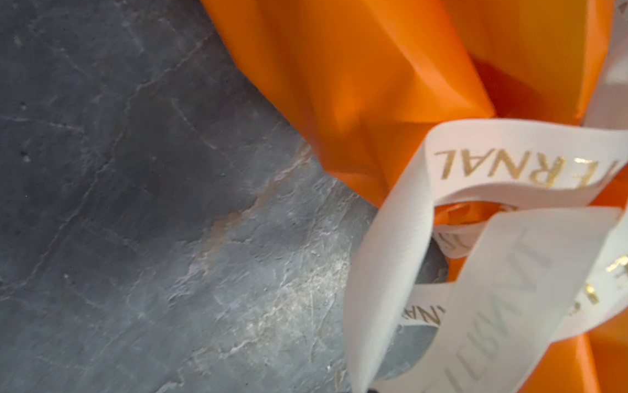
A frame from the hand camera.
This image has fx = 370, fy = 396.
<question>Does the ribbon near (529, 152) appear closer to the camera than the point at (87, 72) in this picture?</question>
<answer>Yes</answer>
